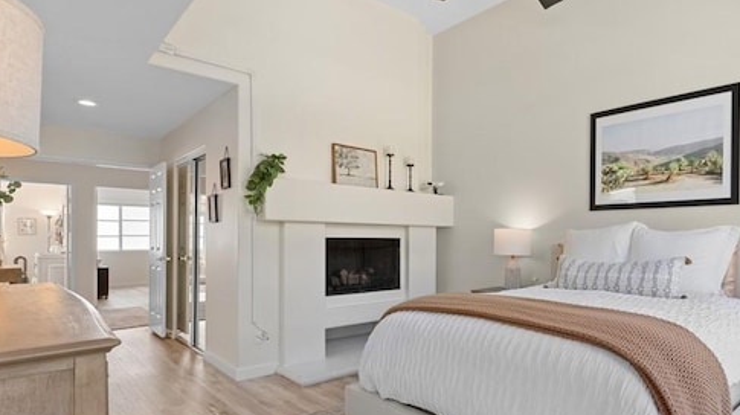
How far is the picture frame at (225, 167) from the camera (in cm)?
377.5
